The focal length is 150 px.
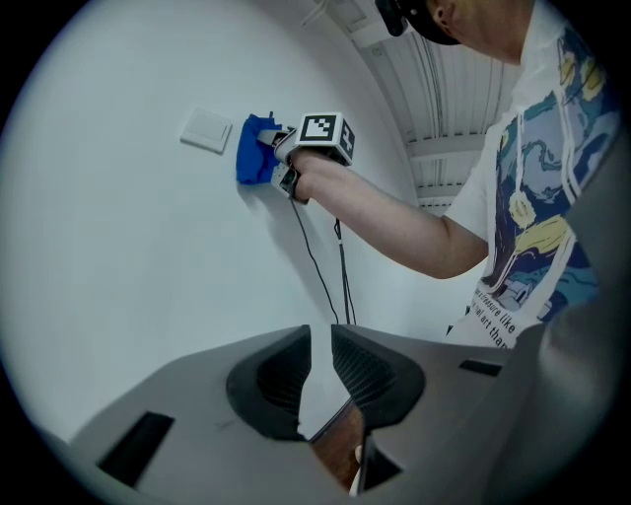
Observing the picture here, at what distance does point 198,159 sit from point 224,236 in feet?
0.514

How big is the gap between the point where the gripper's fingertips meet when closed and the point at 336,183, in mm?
196

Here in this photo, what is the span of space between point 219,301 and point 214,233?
127 millimetres

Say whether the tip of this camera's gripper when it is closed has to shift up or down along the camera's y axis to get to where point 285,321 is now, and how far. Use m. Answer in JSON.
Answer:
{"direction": "down", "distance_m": 0.119}

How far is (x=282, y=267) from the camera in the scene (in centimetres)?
34.7

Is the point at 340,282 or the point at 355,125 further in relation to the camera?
the point at 355,125

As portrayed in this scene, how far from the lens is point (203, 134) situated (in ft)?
0.650

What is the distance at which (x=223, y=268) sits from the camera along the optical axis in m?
0.252

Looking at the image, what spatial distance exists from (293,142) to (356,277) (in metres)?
0.528

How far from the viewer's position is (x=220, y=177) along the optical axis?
0.791 ft

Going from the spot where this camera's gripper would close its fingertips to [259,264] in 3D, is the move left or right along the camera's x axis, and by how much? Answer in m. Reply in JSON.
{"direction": "left", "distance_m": 0.129}

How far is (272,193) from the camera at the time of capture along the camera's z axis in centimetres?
32.7

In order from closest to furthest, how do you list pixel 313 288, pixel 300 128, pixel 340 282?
pixel 300 128 → pixel 313 288 → pixel 340 282

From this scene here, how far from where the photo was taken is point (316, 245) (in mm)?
429

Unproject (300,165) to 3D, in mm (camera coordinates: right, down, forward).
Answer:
(-27, -145, 226)

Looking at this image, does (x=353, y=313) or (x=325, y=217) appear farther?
(x=353, y=313)

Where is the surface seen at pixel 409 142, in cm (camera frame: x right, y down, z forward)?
(152.2, -179.3, 186.8)

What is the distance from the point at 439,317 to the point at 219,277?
383.4cm

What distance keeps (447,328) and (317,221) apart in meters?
3.992

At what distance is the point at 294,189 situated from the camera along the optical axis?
247 millimetres

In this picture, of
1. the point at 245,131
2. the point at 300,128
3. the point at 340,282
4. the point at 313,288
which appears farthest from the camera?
the point at 340,282

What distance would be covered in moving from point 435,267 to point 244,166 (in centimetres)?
39.8

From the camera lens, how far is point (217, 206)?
0.793 ft

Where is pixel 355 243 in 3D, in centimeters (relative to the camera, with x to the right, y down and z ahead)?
(15.9, -3.7, 59.4)

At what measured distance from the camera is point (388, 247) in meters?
0.223

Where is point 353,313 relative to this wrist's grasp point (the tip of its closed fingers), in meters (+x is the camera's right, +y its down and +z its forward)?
(0.147, 0.203, 0.478)

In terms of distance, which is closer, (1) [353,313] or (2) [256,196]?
(2) [256,196]
